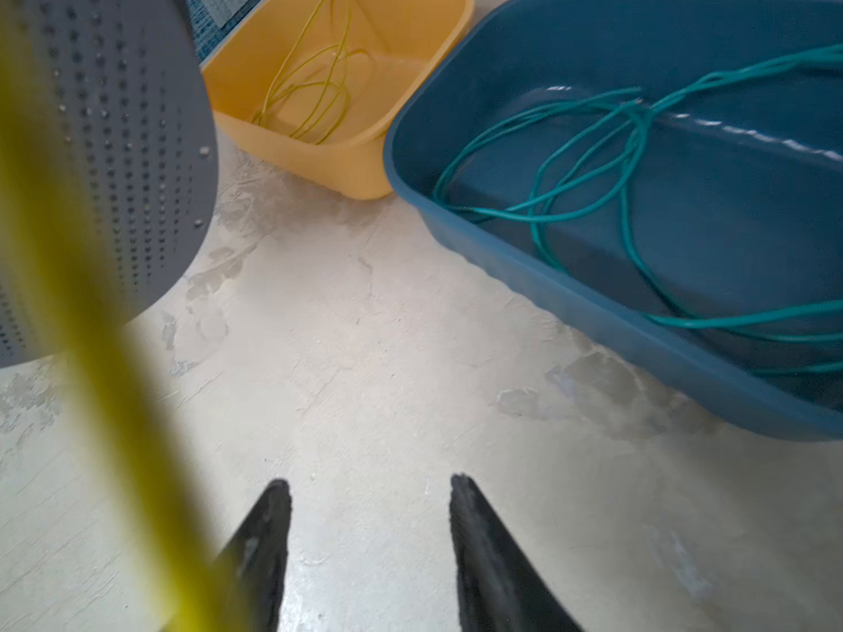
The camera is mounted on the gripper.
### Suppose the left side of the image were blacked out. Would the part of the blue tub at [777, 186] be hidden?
no

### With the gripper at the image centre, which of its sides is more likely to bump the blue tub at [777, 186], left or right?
right

